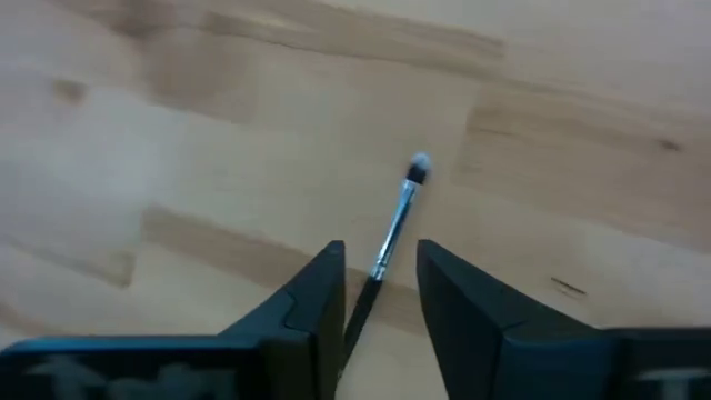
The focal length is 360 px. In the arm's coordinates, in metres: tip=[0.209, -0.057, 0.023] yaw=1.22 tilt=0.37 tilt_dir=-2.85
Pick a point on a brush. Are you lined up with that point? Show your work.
Brush: at (397, 222)
Where the gripper would land: (400, 238)
Error right in the picture ≈ -0.001 m
Error up in the picture ≈ 0.006 m
Picture right, in the arm's axes = (cos(yaw), sin(yaw)) = (cos(1.22), sin(1.22)) = (0.344, 0.939)
Picture up, in the arm's axes = (-sin(yaw), cos(yaw)) = (-0.939, 0.344)
Move = error right × picture right + error up × picture up = -0.001 × (0.344, 0.939) + 0.006 × (-0.939, 0.344) = (-0.006, 0.001) m
Target = tip + move = (0.209, -0.057) + (-0.006, 0.001) = (0.203, -0.056) m
Length of the move = √((-0.006)² + 0.001²) = 0.006 m
Lined up (within 0.02 m)? 0.006 < 0.02, so yes
